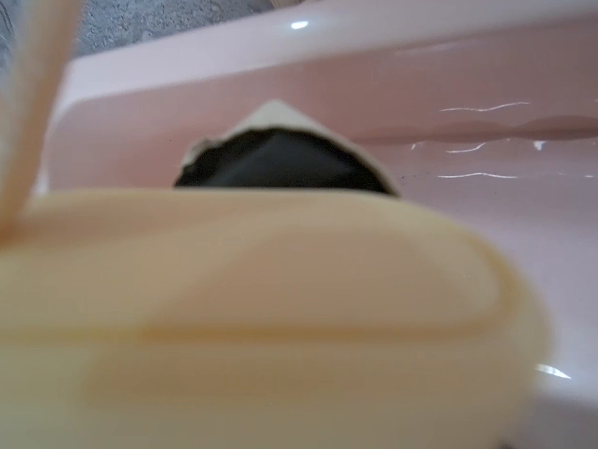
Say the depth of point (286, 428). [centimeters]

6.9 cm

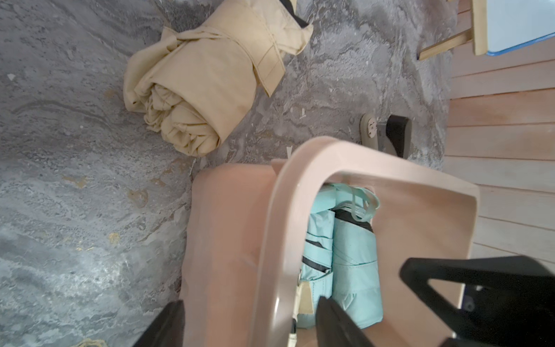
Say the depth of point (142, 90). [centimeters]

14.1 cm

